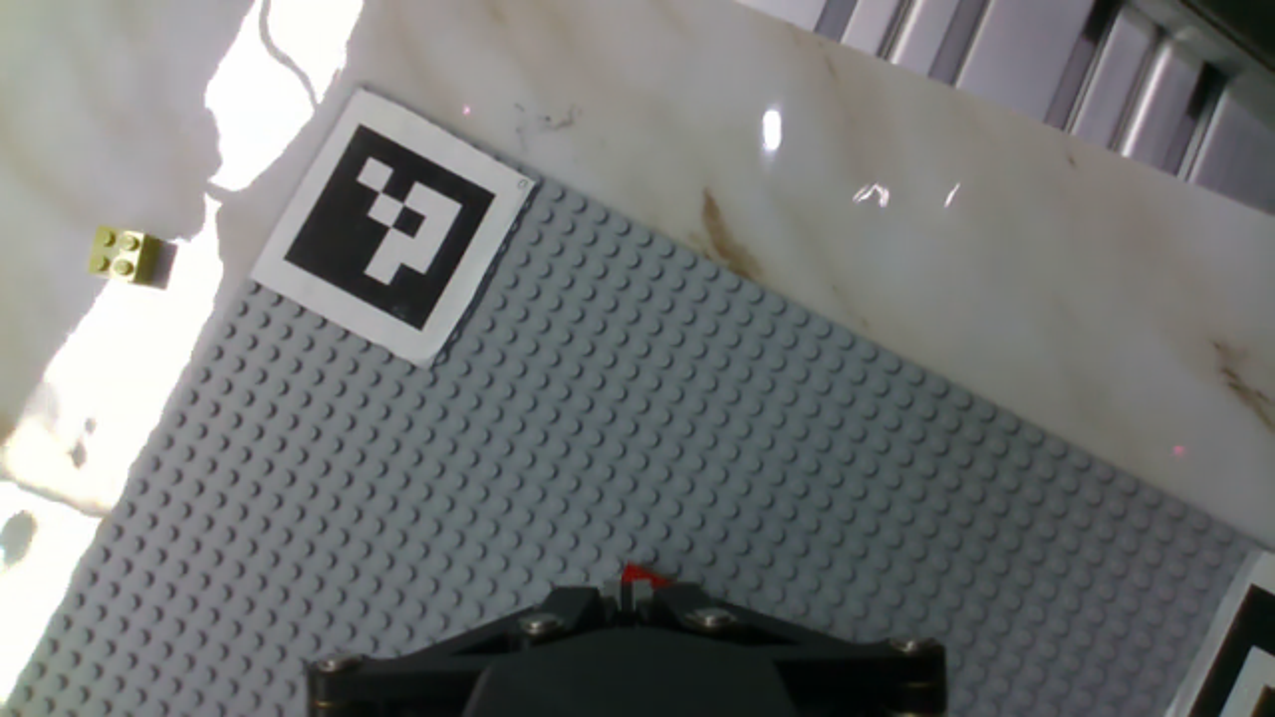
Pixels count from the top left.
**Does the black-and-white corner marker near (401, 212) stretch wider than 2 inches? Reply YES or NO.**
YES

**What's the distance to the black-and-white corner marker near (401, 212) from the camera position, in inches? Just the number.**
11.4

